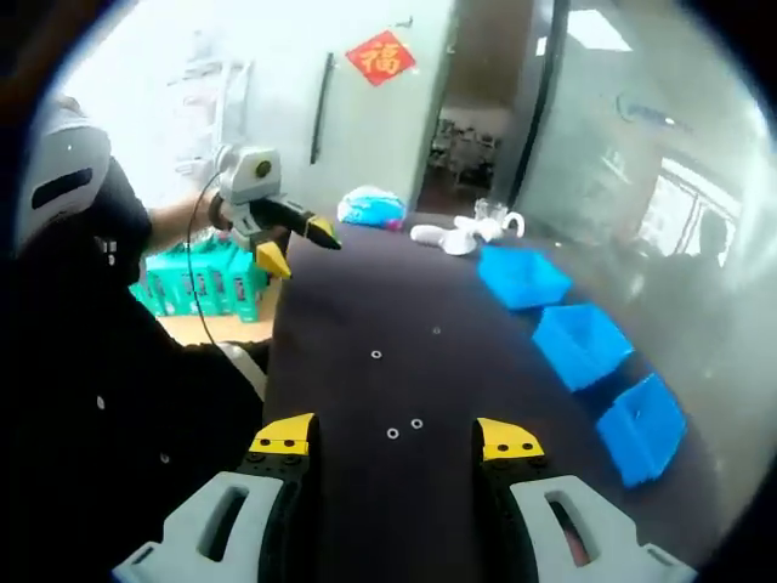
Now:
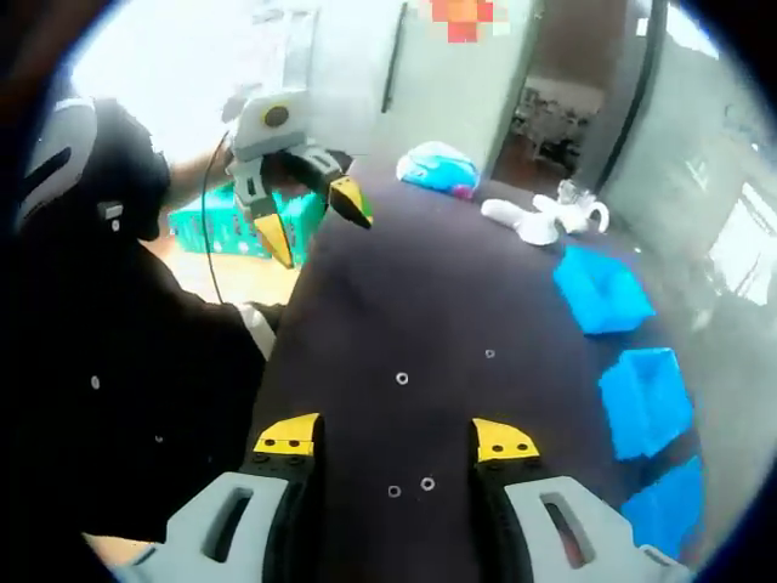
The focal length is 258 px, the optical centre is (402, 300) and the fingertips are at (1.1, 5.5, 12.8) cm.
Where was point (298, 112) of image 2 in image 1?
[275, 166]
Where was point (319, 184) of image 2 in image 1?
[297, 222]
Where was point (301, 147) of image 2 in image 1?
[277, 195]
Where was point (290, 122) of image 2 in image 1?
[271, 173]
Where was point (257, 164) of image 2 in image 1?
[247, 208]
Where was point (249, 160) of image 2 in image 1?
[240, 204]
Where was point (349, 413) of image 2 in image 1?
[338, 411]
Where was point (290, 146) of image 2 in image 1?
[269, 194]
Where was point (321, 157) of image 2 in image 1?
[293, 202]
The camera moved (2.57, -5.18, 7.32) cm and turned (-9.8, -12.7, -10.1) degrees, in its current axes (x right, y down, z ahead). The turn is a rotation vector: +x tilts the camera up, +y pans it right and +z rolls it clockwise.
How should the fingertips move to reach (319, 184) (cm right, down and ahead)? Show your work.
Same point in image 1: (297, 222)
Lens distortion: too large to triangulate
Depth ~ 21.6 cm
Right of the camera ~ -7.7 cm
Down from the camera ~ -10.9 cm
Offset = (right, down, depth) - fingertips = (-7.7, -10.9, 21.6) - (1.1, 5.5, 12.8) = (-8.8, -16.4, 8.8) cm
Between the fingers? no
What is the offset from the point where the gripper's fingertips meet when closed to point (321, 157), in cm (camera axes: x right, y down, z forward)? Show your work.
Same point in image 1: (293, 202)
Lens distortion: too large to triangulate
Depth ~ 21.8 cm
Right of the camera ~ -8.0 cm
Down from the camera ~ -14.2 cm
Offset = (right, down, depth) - fingertips = (-8.0, -14.2, 21.8) - (1.1, 5.5, 12.8) = (-9.1, -19.7, 9.0) cm
Between the fingers? no
